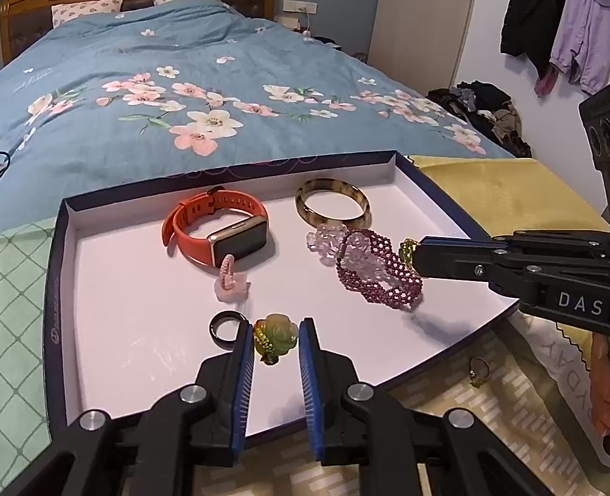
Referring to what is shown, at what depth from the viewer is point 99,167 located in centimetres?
36.5

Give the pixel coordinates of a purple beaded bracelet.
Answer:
(379, 270)

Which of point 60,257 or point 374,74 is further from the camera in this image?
point 374,74

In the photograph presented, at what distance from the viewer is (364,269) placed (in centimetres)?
22.2

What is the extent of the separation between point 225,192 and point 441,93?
5.758ft

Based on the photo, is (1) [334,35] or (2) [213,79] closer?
(2) [213,79]

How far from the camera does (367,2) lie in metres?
2.03

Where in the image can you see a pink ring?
(229, 281)

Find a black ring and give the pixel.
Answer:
(226, 328)

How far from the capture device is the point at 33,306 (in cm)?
15.9

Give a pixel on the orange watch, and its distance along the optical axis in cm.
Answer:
[225, 233], 19.8 cm

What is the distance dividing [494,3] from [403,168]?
6.104ft

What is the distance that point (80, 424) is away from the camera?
0.06m

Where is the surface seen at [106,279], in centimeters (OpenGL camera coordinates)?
(-12.8, -2.1, -18.7)

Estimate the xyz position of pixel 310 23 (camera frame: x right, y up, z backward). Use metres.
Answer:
(0.076, 1.631, -2.030)

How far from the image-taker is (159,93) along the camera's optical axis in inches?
21.65

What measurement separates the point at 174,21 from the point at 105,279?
168.7 centimetres

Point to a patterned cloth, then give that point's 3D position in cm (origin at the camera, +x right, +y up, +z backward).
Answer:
(1, 286), at (-21.2, -2.8, -16.0)

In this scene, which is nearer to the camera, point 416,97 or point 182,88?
point 182,88

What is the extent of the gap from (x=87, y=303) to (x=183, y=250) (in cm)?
7.2

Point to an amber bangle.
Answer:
(333, 203)

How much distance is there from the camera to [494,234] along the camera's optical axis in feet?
0.96

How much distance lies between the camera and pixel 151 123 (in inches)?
17.34
